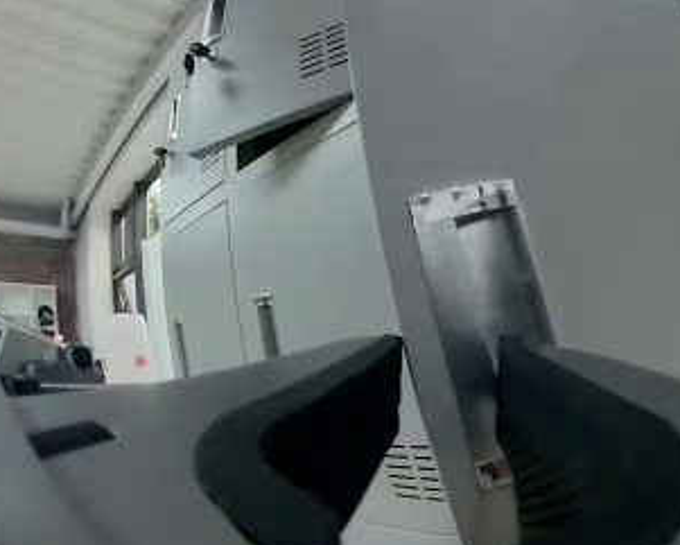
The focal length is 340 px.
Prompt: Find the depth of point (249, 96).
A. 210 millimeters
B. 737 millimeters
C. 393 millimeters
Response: C

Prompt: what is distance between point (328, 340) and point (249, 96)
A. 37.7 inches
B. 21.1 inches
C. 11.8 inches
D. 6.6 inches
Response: C

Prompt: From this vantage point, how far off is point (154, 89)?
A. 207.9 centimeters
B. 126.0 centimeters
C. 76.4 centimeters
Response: A

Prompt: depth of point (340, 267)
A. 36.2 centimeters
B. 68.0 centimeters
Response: A

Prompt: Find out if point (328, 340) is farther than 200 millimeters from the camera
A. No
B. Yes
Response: B

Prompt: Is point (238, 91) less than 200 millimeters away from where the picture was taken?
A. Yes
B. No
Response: B

